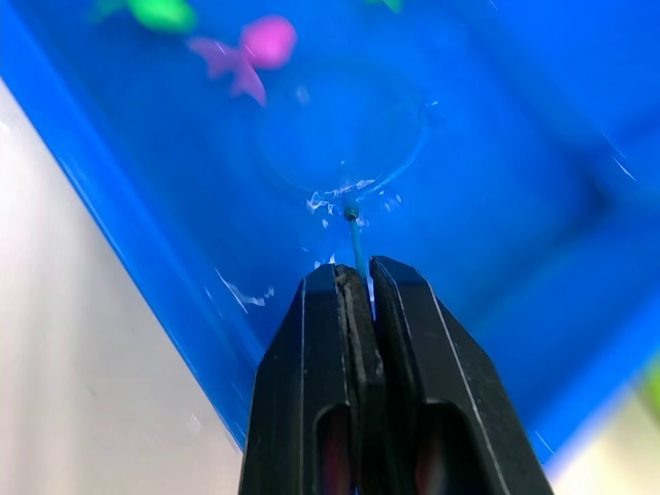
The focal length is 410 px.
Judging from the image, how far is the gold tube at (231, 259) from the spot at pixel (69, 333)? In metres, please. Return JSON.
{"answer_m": null}
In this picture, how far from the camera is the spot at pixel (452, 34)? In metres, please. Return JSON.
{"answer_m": 0.183}
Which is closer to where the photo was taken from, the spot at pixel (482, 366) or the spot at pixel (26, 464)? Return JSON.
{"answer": "spot at pixel (482, 366)"}
